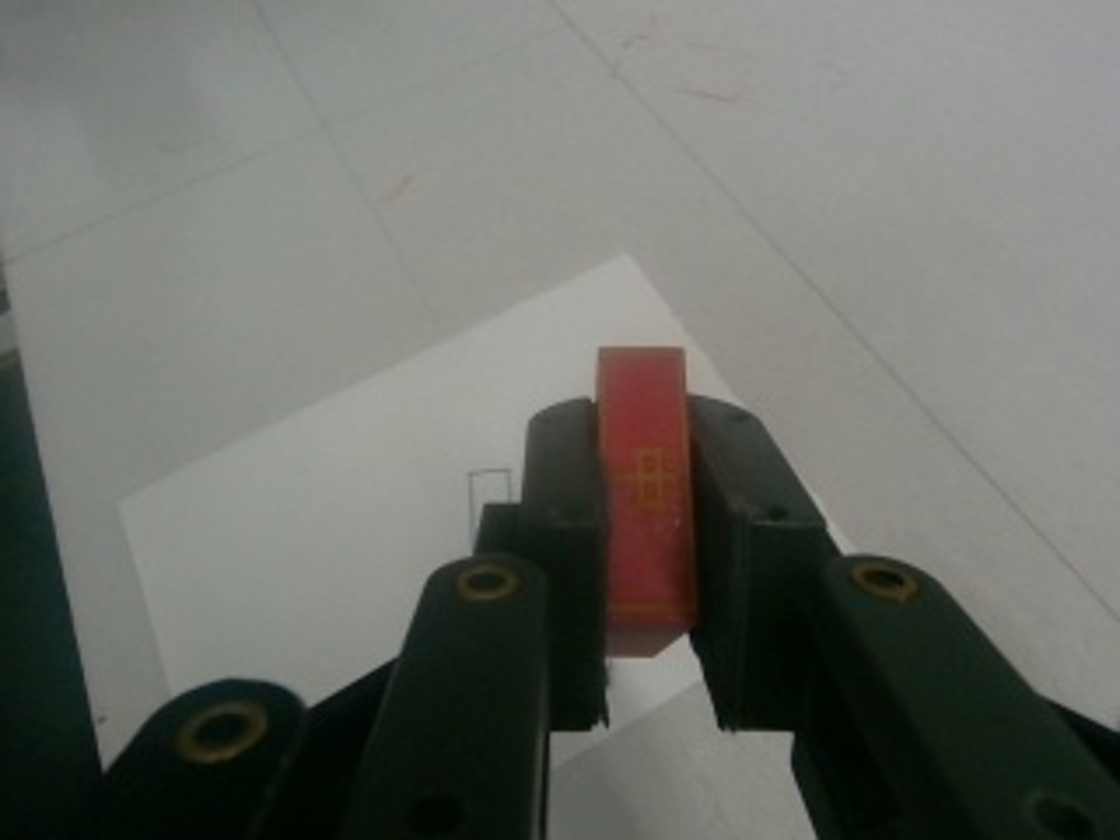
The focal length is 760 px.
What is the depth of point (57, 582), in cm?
19.2
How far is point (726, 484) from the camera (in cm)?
8.2
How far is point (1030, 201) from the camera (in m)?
0.21
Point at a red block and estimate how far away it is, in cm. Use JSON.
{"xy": [645, 488], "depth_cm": 9.2}
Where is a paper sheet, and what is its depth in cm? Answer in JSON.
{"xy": [337, 509], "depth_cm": 18.3}
